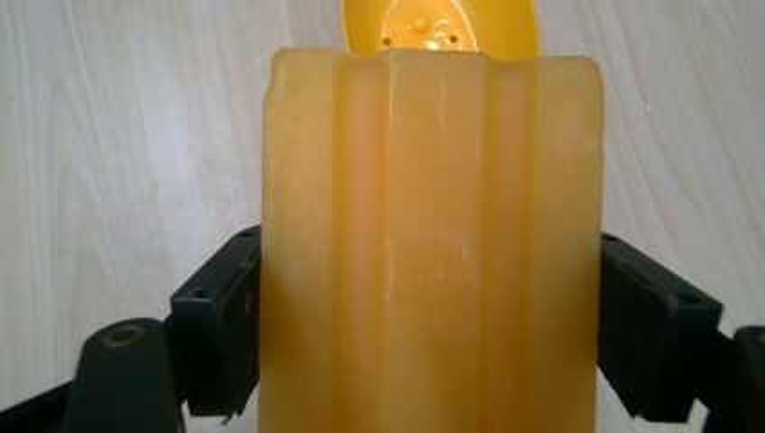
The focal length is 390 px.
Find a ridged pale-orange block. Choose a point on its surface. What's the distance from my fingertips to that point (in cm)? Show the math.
Where the fingertips would meet: at (412, 239), depth ≈ 11.2 cm
Ridged pale-orange block: at (432, 242), depth ≈ 7.4 cm
Forward = object depth − fingertip depth = 7.4 − 11.2 = -3.8 cm
Right of the fingertips ≈ 0.1 cm
Down from the fingertips ≈ -0.2 cm
Total distance = √(forward² + right² + down²) = √((-3.8)² + 0.1² + (-0.2)²) = 3.8 cm
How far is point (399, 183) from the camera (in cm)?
7.3
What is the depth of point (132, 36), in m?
0.203
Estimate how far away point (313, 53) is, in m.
0.078
